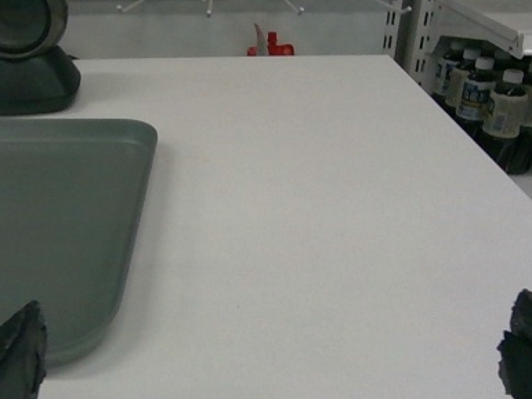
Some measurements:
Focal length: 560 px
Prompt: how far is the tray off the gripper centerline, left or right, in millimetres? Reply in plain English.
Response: To line the gripper up with the tray, it needs to move 126 mm left.

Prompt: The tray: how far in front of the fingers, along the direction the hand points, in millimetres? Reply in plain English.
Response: Along the tool axis, the tray sits beyond the tool tip by 210 mm.

